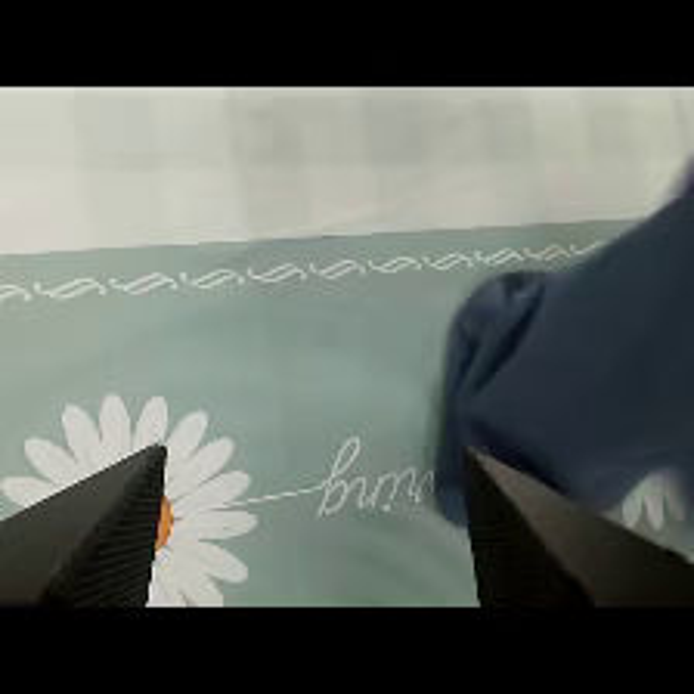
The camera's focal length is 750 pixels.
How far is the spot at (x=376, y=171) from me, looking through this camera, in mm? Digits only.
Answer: 422
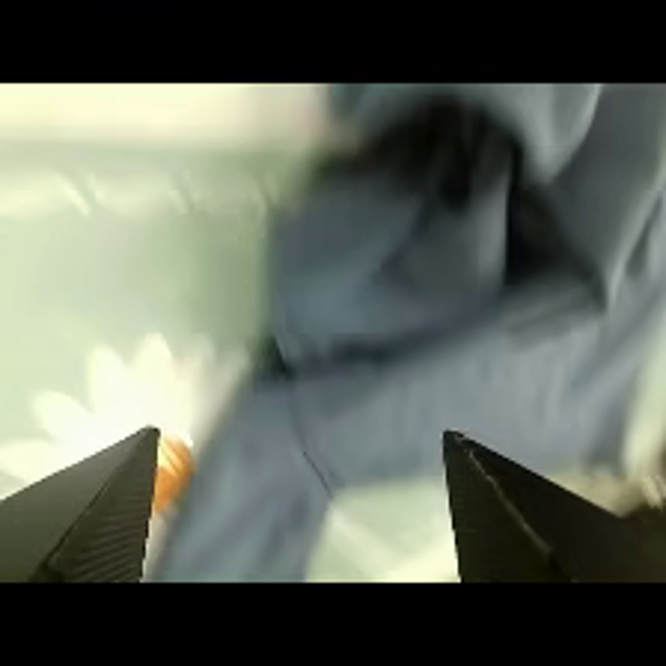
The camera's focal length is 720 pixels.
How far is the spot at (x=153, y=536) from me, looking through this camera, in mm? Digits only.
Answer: 285
